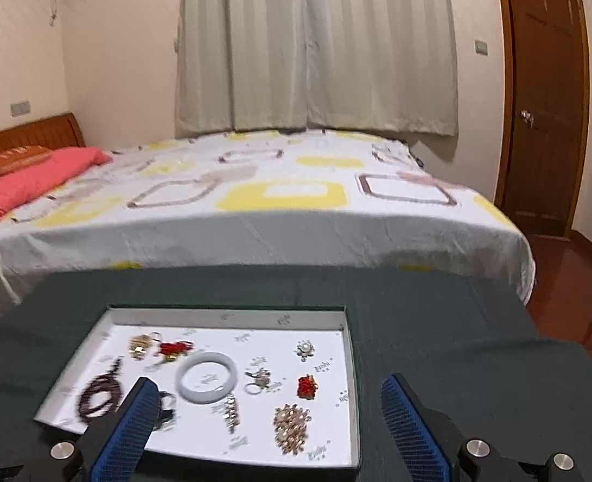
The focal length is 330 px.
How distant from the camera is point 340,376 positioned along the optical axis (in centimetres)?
33.3

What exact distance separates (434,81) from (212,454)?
2017mm

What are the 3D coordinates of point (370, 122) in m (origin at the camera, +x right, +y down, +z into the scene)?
(0.422, -0.678, 1.776)

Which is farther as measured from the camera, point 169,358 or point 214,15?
point 214,15

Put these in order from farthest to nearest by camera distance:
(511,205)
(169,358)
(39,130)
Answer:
(511,205) → (39,130) → (169,358)

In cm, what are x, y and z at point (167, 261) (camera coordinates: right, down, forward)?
(-25.3, 3.6, 62.7)

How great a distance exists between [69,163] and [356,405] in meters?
1.652

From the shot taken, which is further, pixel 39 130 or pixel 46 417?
pixel 39 130

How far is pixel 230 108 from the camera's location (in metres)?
1.854

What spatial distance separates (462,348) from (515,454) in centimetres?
15.9

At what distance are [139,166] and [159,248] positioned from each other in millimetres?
837

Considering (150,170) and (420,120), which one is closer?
(150,170)

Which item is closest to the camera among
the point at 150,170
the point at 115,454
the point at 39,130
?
the point at 115,454

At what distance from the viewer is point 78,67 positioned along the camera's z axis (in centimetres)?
175.3

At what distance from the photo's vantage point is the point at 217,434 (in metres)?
0.266

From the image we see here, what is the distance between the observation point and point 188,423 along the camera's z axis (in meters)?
0.277

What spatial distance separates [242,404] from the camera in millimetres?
300

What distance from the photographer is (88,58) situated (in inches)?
68.38

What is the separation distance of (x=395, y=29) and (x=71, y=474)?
2.064m

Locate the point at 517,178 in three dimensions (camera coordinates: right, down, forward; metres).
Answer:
(1.500, -0.483, 1.873)

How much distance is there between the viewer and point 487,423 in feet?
0.850

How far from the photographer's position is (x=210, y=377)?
0.334 metres

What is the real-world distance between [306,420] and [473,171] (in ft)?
6.901
